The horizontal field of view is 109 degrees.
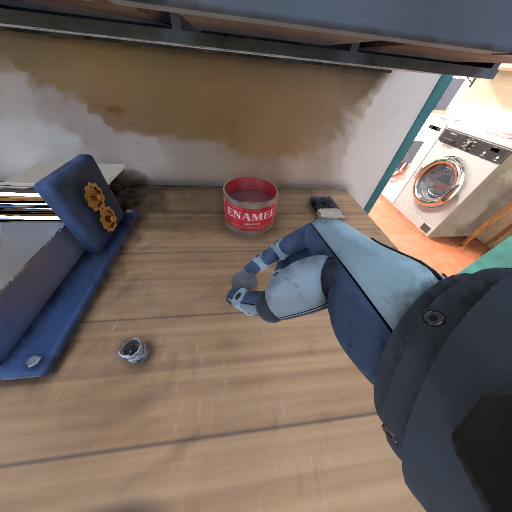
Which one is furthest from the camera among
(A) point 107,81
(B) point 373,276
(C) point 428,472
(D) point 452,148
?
(D) point 452,148

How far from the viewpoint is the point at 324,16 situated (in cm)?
6.7

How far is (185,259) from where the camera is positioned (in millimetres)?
301

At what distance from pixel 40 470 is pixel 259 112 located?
545 mm

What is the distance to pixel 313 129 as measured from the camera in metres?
0.41

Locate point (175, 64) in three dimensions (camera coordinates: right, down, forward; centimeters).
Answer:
(-13.8, -32.8, 31.4)

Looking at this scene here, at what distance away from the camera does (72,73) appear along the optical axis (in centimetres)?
31.0

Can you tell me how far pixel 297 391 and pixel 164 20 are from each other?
1.252 ft

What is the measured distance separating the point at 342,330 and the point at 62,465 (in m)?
0.25

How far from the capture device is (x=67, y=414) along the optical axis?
0.547 feet

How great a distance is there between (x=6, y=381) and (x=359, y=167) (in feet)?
2.27

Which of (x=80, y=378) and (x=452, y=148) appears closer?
(x=80, y=378)

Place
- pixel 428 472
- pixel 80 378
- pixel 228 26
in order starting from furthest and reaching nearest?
1. pixel 80 378
2. pixel 228 26
3. pixel 428 472

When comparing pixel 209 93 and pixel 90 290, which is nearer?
pixel 90 290

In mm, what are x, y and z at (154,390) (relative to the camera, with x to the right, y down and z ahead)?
(-101, 134, 183)

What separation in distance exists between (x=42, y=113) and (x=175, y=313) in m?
0.46

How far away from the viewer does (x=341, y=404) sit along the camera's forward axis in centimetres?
18.7

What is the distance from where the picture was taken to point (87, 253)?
27.9 cm

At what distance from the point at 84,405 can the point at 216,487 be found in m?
0.14

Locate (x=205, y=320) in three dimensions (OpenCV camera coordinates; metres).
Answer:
(-0.065, 0.082, 0.235)

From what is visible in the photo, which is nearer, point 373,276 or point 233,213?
point 373,276

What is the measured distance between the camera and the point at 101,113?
1.151ft

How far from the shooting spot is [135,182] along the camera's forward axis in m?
0.45
